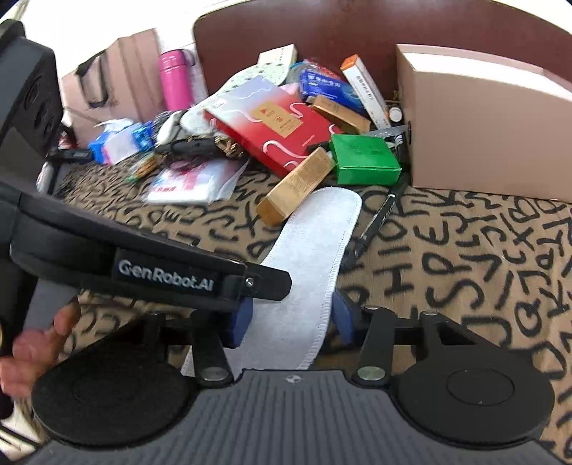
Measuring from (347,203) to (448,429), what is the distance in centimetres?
20.4

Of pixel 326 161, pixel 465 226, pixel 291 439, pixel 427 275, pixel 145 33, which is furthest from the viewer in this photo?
pixel 145 33

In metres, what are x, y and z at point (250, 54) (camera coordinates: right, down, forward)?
(-0.084, -0.349, 0.429)

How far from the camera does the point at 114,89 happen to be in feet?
1.468

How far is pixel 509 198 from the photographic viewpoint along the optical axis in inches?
8.19

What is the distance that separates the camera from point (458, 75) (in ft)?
0.502

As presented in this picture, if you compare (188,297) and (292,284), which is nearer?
(188,297)

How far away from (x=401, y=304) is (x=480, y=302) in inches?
2.24

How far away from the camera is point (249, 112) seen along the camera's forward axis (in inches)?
10.77

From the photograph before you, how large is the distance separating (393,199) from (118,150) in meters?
0.520

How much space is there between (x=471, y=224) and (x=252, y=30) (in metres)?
0.486

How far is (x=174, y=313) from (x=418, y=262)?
179mm

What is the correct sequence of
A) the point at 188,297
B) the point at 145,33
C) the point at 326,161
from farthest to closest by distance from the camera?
the point at 145,33 > the point at 326,161 > the point at 188,297

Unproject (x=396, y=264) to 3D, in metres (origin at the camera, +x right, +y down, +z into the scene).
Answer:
(0.073, 0.021, 0.178)

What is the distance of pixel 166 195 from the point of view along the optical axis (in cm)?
27.7

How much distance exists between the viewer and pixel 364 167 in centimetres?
23.4

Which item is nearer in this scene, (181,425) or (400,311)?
(181,425)

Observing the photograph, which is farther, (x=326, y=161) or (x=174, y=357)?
(x=326, y=161)

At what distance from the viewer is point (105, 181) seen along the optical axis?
396mm

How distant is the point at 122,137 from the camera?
440 millimetres

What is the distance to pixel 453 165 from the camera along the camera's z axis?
0.214 metres

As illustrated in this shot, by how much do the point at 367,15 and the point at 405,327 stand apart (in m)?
0.473

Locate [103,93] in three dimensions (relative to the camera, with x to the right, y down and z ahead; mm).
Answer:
(-455, -337, 450)
